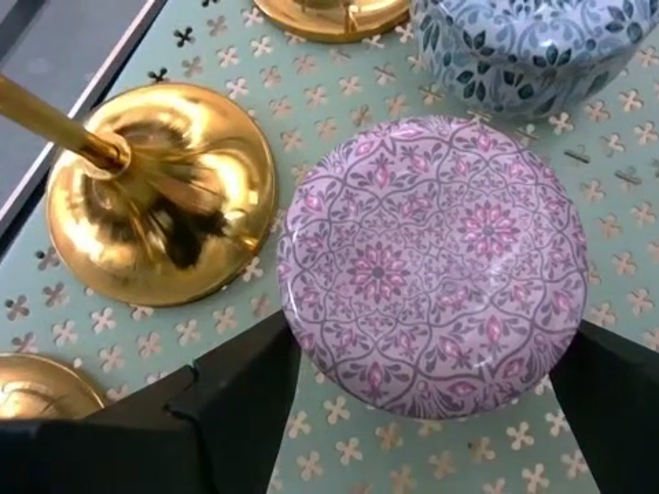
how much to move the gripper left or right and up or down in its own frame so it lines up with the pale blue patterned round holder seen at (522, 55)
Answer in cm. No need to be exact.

2 cm right, 6 cm up

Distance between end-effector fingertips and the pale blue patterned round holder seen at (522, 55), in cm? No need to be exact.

About 7 cm

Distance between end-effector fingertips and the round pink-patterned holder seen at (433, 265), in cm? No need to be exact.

About 3 cm

